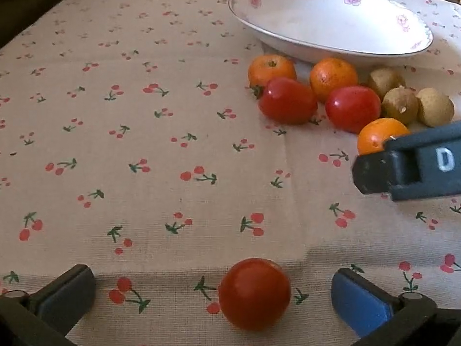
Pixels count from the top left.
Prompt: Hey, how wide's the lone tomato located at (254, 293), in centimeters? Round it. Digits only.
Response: 3

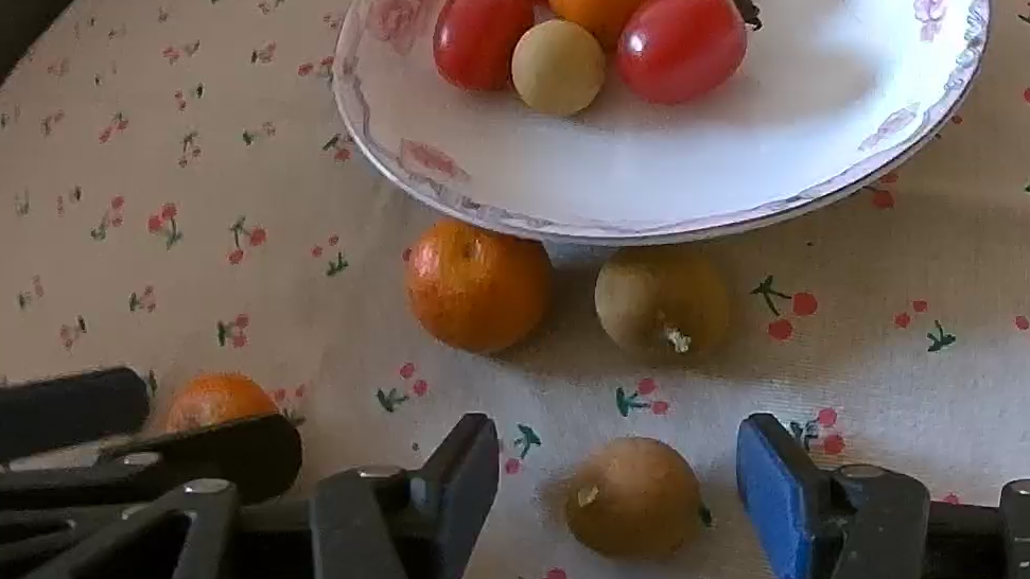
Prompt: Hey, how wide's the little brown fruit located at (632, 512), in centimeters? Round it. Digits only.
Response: 3

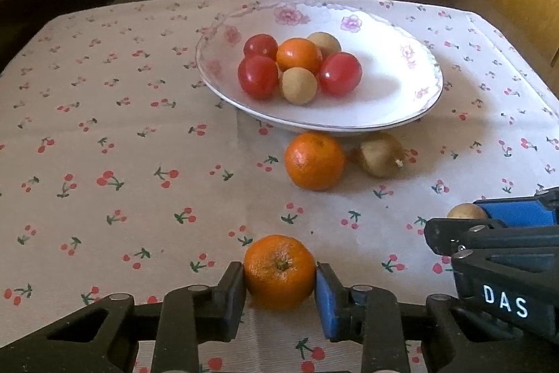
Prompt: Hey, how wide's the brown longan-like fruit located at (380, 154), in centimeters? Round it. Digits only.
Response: 3

